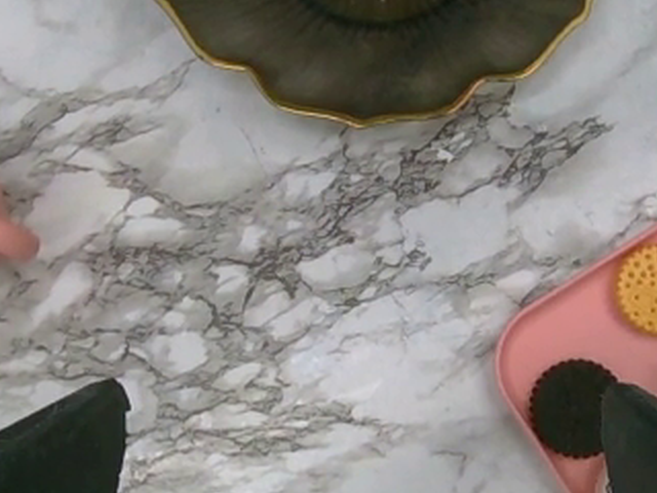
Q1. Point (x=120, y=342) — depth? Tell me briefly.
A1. Along the camera's viewing axis, point (x=120, y=342) is 430 mm out.

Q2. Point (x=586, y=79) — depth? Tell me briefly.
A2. Along the camera's viewing axis, point (x=586, y=79) is 435 mm out.

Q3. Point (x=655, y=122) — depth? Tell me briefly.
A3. Along the camera's viewing axis, point (x=655, y=122) is 427 mm out.

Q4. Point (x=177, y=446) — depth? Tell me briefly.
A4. Along the camera's viewing axis, point (x=177, y=446) is 417 mm out.

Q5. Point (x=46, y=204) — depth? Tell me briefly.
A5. Along the camera's viewing axis, point (x=46, y=204) is 448 mm out.

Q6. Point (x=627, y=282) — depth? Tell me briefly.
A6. Along the camera's viewing axis, point (x=627, y=282) is 398 mm out.

